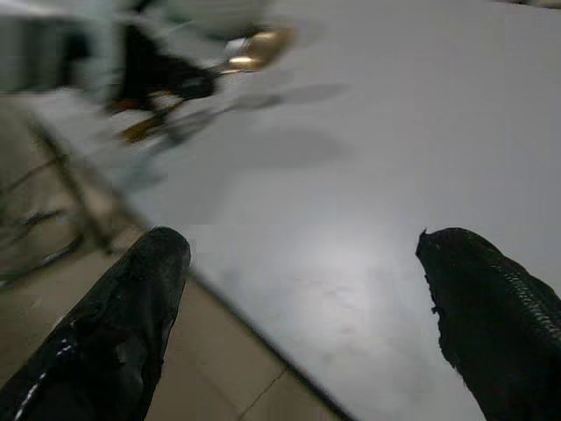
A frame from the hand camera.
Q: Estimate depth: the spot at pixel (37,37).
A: 20.1 centimeters
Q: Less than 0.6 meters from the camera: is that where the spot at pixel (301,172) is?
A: yes
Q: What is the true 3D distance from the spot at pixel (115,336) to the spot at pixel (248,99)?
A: 31.1 centimeters
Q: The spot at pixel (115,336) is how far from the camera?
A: 6.2 centimeters
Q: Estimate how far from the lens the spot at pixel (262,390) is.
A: 79.7 centimeters
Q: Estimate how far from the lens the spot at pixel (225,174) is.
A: 27.0 centimeters
